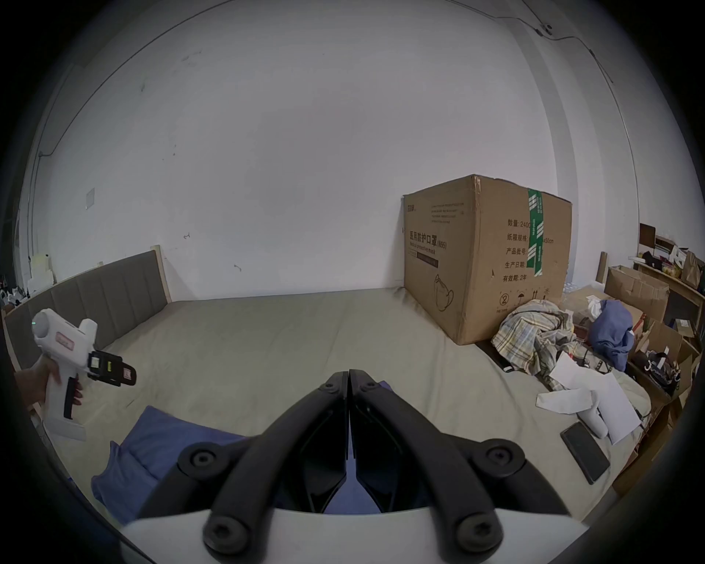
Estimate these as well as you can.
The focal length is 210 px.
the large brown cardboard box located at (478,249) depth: 0.485 metres
